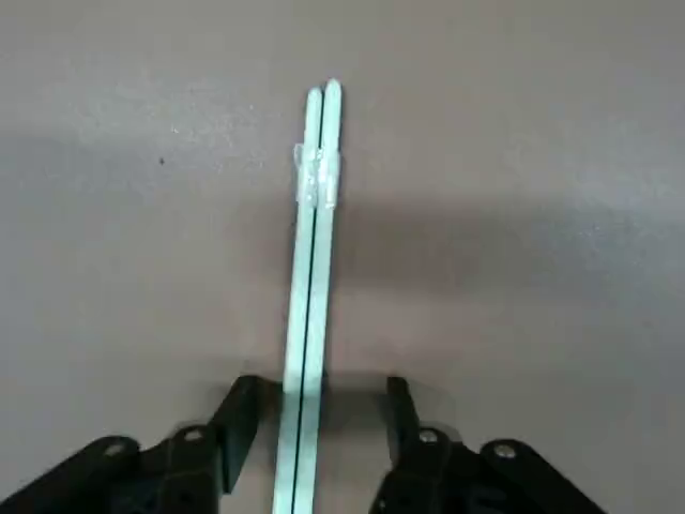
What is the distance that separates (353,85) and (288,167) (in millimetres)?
35

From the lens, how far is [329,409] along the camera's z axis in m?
0.15

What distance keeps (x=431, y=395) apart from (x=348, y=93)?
0.11m

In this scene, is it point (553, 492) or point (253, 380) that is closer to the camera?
point (553, 492)

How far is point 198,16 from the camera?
134 millimetres

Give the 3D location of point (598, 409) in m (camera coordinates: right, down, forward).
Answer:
(0.095, 0.055, 0.153)

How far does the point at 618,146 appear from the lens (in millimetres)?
138

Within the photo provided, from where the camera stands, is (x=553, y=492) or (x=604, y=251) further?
(x=604, y=251)

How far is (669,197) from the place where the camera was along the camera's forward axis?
0.462ft

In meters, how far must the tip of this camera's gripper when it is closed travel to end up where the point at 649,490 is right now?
0.13

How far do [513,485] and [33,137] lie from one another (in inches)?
6.96

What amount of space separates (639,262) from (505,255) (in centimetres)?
4.7

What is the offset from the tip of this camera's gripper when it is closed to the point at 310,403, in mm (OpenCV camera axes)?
(-4, 0, -6)

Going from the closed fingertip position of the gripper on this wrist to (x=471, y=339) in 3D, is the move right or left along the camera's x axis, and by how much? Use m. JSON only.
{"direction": "right", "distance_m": 0.054}

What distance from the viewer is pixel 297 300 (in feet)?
0.48

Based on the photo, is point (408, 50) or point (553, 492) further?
point (408, 50)

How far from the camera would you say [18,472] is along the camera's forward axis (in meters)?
0.16

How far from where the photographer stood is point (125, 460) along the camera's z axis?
0.10 m

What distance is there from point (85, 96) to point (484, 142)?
5.32 inches

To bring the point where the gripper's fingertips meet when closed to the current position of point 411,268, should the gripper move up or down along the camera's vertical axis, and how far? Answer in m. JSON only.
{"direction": "up", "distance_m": 0.049}

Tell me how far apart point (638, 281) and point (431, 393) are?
0.274 feet

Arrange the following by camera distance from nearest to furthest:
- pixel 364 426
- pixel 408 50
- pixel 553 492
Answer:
pixel 553 492
pixel 408 50
pixel 364 426

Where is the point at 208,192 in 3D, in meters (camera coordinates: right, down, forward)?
(-0.047, -0.024, 0.143)

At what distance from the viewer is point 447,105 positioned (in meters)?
0.14

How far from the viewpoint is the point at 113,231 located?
0.14 m

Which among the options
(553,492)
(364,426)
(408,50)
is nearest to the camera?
(553,492)

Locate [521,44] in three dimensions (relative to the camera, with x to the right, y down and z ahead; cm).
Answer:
(5.8, -7.1, 13.4)
